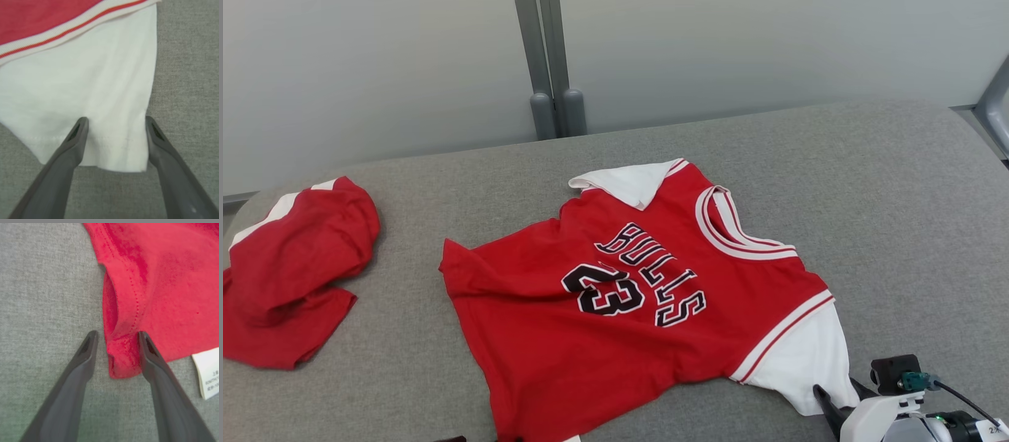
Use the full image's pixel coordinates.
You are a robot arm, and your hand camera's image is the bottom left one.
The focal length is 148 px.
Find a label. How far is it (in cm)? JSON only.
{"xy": [212, 371], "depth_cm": 11.0}
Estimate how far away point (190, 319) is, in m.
0.118
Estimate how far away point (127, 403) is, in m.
0.094
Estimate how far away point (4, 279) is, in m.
0.088
